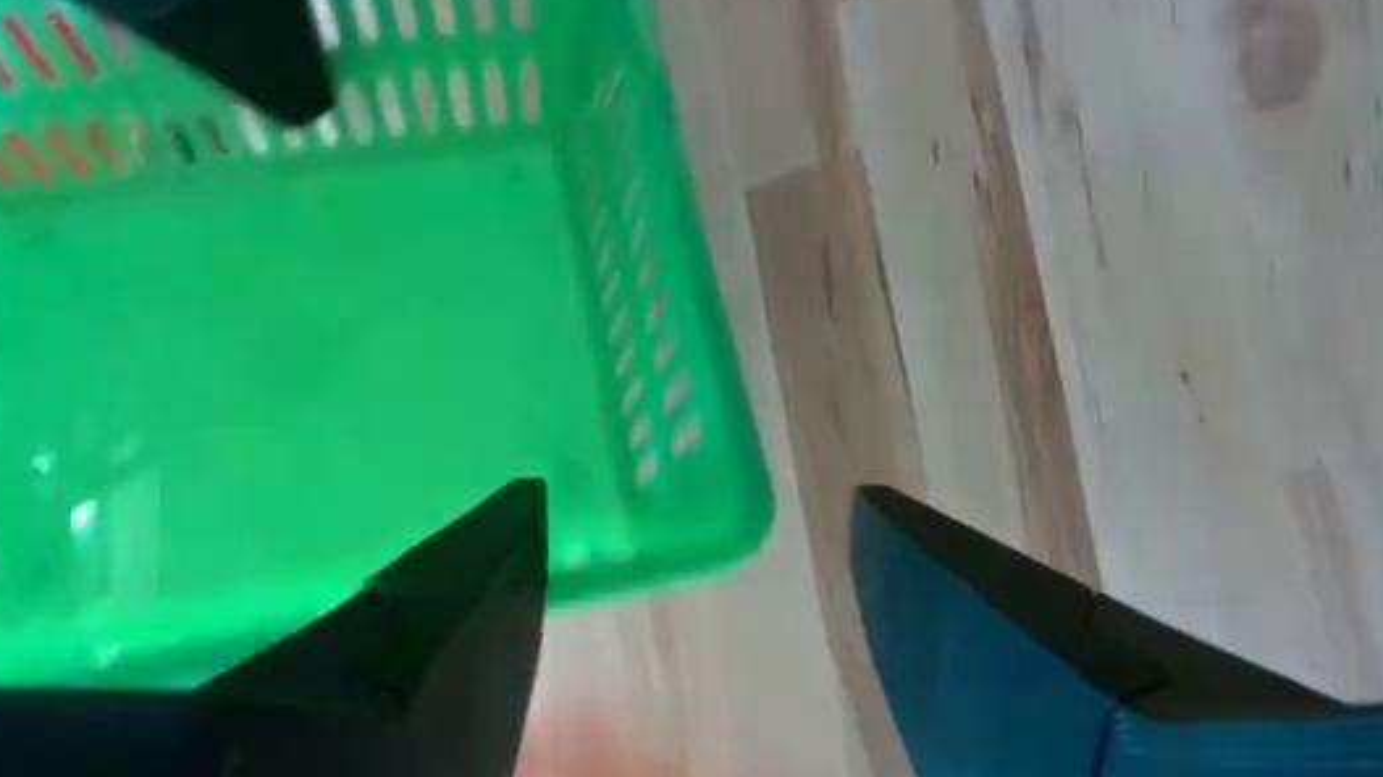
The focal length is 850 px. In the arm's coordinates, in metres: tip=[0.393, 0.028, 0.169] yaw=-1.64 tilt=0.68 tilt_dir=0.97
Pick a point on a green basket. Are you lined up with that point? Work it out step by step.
Green basket: pixel (198, 339)
Spot straight below the gripper: (1011, 428)
Offset right in the picture ≈ -0.224 m
Offset up in the picture ≈ 0.028 m
Picture right, in the arm's axes = (cos(yaw), sin(yaw)) = (cos(-1.64), sin(-1.64)) = (-0.069, -0.998)
Picture up, in the arm's axes = (-sin(yaw), cos(yaw)) = (0.998, -0.069)
Move = offset right × picture right + offset up × picture up = -0.224 × (-0.069, -0.998) + 0.028 × (0.998, -0.069) = (0.043, 0.222) m
Goal = tip + move = (0.393, 0.028) + (0.043, 0.222) = (0.436, 0.250) m
Distance to move = √(0.043² + 0.222²) = 0.226 m
Lined up (within 0.02 m)? 0.226 ≥ 0.02, so no
